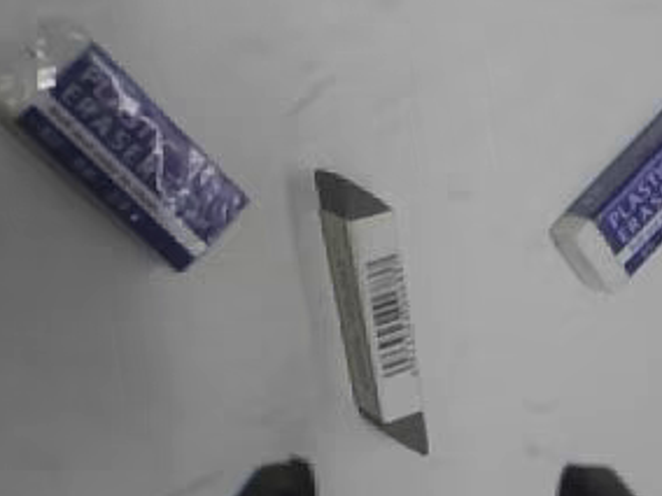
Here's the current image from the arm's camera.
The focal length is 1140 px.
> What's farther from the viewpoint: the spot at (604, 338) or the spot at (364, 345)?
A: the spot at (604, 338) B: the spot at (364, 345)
A
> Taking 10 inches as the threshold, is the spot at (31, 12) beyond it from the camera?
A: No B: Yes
A
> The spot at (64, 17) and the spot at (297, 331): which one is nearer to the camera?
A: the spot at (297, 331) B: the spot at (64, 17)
B
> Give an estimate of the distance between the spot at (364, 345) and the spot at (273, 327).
0.8 inches
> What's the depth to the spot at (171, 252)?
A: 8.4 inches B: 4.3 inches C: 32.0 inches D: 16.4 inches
A
